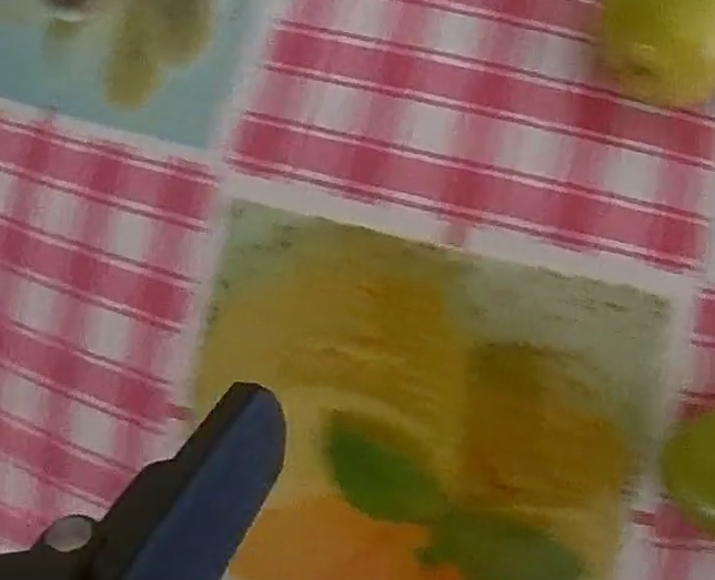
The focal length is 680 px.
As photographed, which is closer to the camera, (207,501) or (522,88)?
(207,501)

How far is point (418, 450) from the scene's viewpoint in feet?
0.539

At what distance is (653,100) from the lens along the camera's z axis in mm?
146

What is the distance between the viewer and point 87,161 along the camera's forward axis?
183mm

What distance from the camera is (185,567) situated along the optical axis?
8.7 centimetres

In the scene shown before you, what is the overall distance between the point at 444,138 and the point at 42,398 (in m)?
0.135

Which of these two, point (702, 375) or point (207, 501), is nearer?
point (207, 501)

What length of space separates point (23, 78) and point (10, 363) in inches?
3.30

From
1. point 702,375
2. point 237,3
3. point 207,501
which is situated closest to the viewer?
point 207,501

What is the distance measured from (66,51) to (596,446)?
0.612 feet

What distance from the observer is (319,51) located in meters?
0.174

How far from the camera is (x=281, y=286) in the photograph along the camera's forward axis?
0.172 meters

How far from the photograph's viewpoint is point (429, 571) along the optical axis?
0.531 ft

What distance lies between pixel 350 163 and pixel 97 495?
11.6 cm

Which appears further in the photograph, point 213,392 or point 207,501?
point 213,392

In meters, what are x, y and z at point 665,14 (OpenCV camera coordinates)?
(0.065, -0.060, 0.128)

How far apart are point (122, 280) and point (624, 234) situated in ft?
0.435

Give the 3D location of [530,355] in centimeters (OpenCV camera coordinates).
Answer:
(4.1, 1.6, 16.1)

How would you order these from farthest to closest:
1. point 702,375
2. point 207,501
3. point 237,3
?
point 237,3 → point 702,375 → point 207,501

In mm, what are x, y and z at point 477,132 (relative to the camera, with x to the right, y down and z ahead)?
(30, -39, 166)

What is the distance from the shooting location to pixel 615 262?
0.159 m

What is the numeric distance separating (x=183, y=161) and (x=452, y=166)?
7.2 centimetres

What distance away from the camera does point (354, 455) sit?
167 millimetres
